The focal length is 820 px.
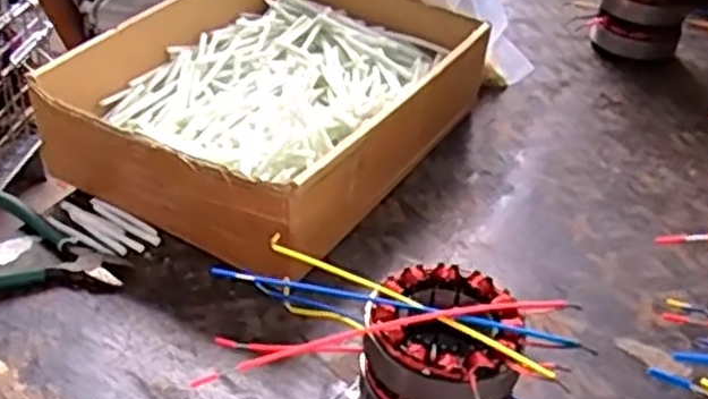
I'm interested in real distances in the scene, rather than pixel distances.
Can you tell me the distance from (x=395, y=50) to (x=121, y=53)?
0.789 feet

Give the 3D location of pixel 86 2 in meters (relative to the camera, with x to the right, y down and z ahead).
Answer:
(-0.367, -0.270, 1.102)

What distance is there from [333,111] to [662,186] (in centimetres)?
28.2

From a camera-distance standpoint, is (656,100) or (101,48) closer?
(101,48)

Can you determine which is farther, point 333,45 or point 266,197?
point 333,45

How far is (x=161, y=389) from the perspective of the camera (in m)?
0.485

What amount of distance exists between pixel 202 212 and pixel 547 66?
16.93 inches

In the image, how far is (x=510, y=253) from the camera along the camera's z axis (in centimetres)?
60.9

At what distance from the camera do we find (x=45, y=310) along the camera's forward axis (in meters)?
0.529

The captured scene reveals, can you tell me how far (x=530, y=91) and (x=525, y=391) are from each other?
14.54 inches

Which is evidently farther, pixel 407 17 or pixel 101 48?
pixel 407 17

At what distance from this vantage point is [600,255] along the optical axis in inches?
24.47

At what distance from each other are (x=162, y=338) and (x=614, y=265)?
12.94 inches

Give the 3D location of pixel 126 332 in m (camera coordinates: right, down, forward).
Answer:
(-0.146, 0.086, 0.519)

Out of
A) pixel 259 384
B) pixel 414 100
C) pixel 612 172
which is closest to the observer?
pixel 259 384

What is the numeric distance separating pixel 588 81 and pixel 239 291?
444 mm

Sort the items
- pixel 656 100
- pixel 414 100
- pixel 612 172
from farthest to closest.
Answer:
pixel 656 100 > pixel 612 172 > pixel 414 100

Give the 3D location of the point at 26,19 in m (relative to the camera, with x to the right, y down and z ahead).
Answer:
(-0.541, -0.297, 1.320)

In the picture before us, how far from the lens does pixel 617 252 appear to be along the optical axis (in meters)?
0.625

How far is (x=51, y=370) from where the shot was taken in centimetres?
49.2

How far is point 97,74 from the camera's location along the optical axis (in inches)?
25.12

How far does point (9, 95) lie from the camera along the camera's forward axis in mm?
1331

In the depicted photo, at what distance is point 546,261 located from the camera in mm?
607
